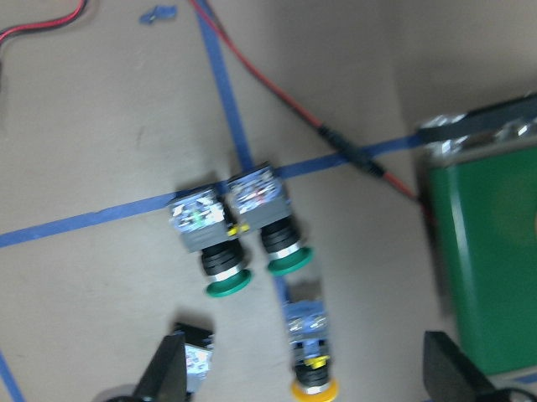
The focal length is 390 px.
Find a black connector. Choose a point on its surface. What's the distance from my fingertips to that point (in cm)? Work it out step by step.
Where the fingertips would meet: at (301, 341), depth ≈ 16.0 cm
Black connector: at (353, 152), depth ≈ 28.6 cm
Forward = object depth - fingertip depth = 28.6 - 16.0 = 12.6 cm
Right of the fingertips ≈ 4.9 cm
Down from the fingertips ≈ -9.4 cm
Total distance = √(forward² + right² + down²) = √(12.6² + 4.9² + (-9.4)²) = 16.5 cm
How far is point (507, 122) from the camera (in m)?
0.231
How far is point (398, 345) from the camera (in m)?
0.334
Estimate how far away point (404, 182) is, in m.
0.300
